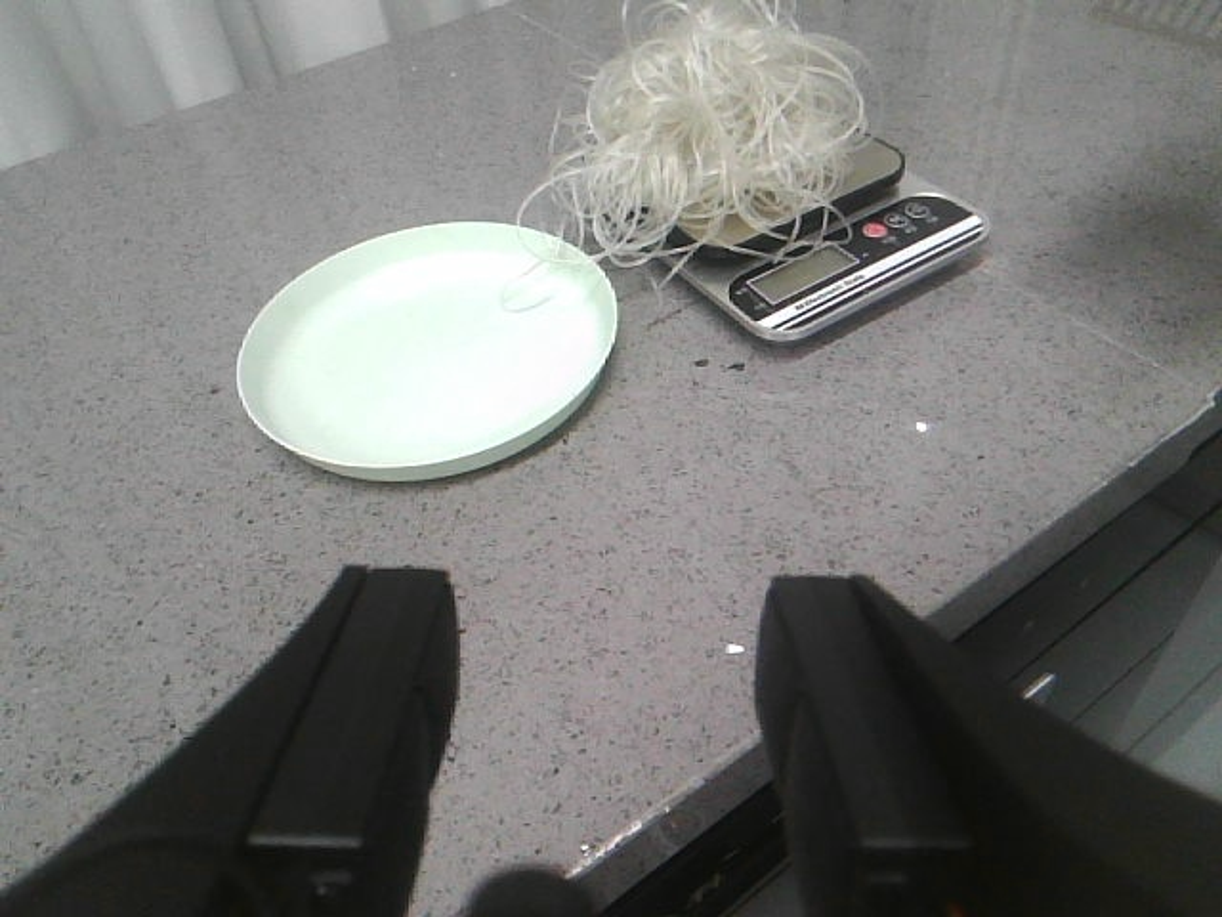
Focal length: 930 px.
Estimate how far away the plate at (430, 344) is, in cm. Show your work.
Actual size ≈ 17.9 cm
Edges: (237, 391), (619, 315)
Apparent size = sqrt((619 - 237)^2 + (391 - 315)^2) = 389 px
Depth = focal length * actual size / apparent size = 930 * 17.9 / 389 = 42.8 cm
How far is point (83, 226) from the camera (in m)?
0.593
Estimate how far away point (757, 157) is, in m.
0.452
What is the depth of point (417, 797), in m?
0.094
